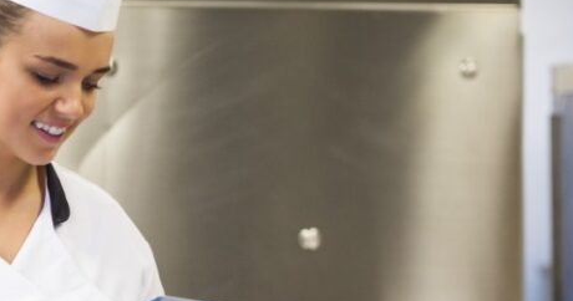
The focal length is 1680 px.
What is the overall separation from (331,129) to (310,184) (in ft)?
0.29

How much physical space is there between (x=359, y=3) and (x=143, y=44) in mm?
337

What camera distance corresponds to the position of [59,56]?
155cm

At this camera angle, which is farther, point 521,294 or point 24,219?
point 521,294

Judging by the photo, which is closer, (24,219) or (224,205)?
(24,219)

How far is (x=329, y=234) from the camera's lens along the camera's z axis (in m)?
2.52

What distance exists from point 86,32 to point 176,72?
86cm

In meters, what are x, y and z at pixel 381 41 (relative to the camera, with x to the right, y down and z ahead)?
(0.14, -0.16, 2.54)

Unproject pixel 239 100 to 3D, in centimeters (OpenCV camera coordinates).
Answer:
(-7, -7, 247)

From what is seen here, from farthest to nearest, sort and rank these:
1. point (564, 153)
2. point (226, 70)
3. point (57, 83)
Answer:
point (564, 153), point (226, 70), point (57, 83)

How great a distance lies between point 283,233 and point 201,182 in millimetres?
147

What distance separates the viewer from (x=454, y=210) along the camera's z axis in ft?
8.52

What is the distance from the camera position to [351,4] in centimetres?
252

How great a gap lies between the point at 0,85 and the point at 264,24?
963mm

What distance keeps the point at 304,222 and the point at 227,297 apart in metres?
0.16

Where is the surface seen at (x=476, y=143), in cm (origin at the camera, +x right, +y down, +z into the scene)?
(29, -1, 261)

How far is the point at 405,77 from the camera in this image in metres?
2.56

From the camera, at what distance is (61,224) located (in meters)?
1.67

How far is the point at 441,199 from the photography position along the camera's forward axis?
2590mm

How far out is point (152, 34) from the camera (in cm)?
243

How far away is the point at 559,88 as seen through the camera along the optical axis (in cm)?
343

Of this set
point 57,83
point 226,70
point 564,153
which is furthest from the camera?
point 564,153

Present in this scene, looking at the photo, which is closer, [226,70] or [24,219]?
[24,219]
